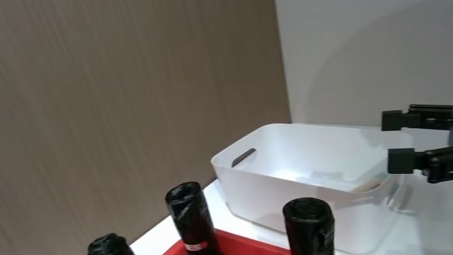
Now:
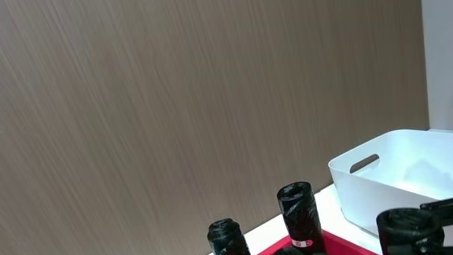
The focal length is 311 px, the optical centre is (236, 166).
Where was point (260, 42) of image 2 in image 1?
[129, 32]
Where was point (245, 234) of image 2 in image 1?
[132, 248]
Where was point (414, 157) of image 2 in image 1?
[285, 149]
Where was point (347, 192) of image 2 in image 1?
[232, 187]
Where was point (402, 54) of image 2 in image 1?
[266, 55]
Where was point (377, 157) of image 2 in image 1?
[253, 150]
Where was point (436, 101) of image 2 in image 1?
[296, 98]
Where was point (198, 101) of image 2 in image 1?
[57, 97]
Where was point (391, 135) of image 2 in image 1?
[265, 129]
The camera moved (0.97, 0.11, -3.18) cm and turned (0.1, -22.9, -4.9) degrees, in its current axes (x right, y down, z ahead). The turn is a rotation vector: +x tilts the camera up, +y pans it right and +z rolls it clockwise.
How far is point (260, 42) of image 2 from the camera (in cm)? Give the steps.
In image 1: (129, 32)
Lens distortion: small
Corrected for the turn = (129, 32) rotated by (-0.1, 22.9, 4.9) degrees = (268, 36)
Shift in x = 268 - 260 = 8 px, too small to triangulate
Depth by eye ≈ 58.1 cm
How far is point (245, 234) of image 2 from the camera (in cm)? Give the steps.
In image 1: (132, 248)
Lens distortion: small
Corrected for the turn = (132, 248) rotated by (-0.1, 22.9, 4.9) degrees = (254, 241)
Shift in x = 254 - 245 = 9 px, too small to triangulate
Depth by eye ≈ 64.3 cm
